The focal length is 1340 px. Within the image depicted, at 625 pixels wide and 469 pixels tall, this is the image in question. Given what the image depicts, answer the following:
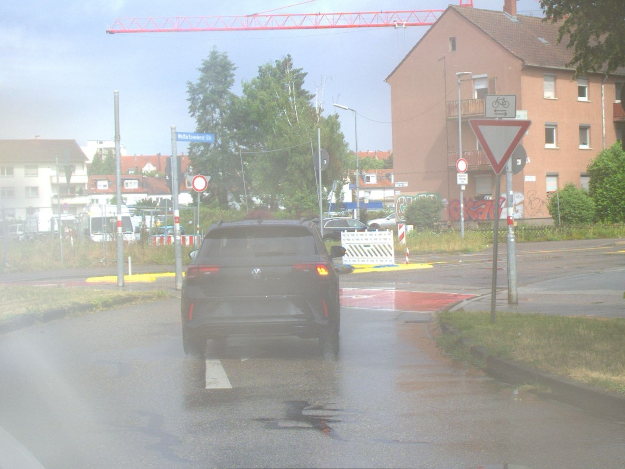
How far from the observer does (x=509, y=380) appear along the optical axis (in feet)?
44.0

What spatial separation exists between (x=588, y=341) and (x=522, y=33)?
6294cm

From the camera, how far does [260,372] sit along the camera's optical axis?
46.5ft

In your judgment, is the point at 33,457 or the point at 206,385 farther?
the point at 206,385

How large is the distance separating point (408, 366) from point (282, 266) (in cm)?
171

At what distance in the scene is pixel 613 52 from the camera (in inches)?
615

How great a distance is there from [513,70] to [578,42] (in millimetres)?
56986

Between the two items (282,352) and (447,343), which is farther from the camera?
(447,343)

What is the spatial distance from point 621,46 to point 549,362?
4.37m

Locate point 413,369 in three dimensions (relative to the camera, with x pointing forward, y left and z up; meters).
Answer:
(14.21, -1.08, -1.42)

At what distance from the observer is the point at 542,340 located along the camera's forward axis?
49.5 ft

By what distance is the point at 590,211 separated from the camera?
229 ft

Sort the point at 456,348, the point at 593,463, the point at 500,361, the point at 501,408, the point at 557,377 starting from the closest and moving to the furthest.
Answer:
the point at 593,463
the point at 501,408
the point at 557,377
the point at 500,361
the point at 456,348

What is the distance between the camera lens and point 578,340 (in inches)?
604

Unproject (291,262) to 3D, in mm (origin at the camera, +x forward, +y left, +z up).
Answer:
(14258, 226, -294)

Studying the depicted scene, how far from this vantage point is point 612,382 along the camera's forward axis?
11.3 m

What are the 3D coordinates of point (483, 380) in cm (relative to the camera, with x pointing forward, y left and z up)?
(1317, -168, -142)

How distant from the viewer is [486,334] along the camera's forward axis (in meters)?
16.0

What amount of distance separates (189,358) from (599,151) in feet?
216

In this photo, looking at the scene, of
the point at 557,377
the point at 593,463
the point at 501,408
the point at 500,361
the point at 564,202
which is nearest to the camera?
the point at 593,463

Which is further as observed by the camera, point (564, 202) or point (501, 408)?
point (564, 202)

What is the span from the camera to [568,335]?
1589 centimetres

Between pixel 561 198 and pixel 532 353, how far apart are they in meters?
61.7
